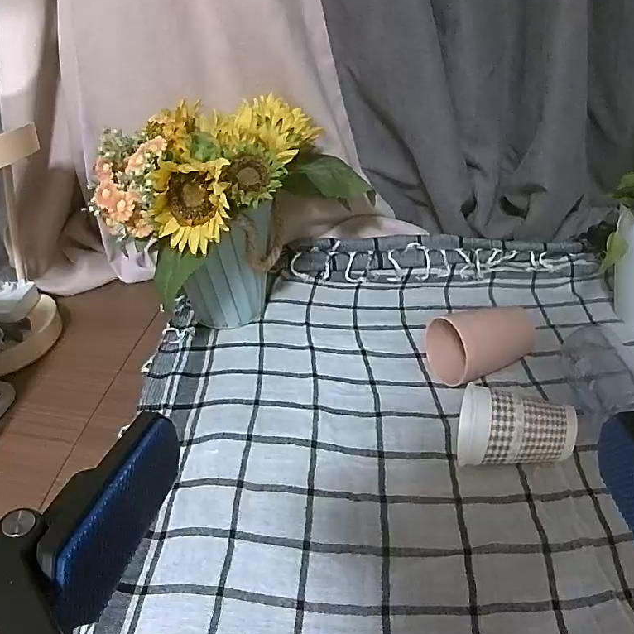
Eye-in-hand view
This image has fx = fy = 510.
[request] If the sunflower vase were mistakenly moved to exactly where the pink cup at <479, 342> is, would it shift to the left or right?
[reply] right
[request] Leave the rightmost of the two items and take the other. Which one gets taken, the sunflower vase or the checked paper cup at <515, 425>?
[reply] the sunflower vase
